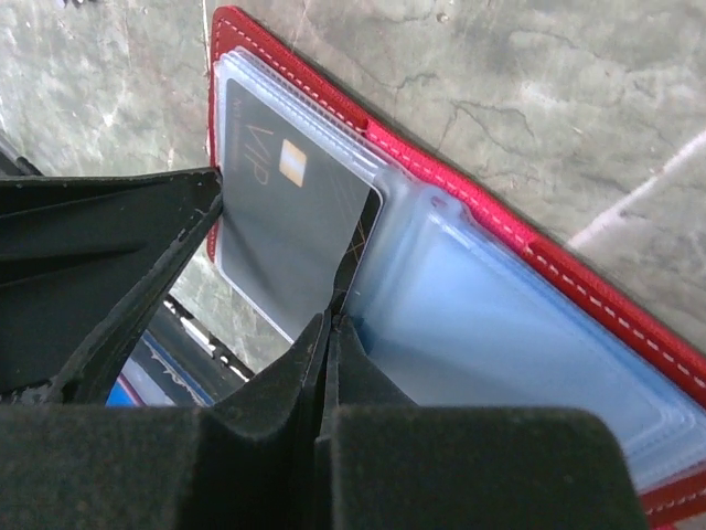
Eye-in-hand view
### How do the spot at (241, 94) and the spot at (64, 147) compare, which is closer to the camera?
the spot at (241, 94)

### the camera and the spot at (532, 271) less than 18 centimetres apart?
yep

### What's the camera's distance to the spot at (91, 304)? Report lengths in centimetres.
13.3 centimetres

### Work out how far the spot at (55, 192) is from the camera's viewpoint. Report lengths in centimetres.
13.8 centimetres

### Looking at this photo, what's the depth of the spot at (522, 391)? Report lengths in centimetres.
11.0 centimetres

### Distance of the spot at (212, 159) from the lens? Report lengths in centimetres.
16.7 centimetres

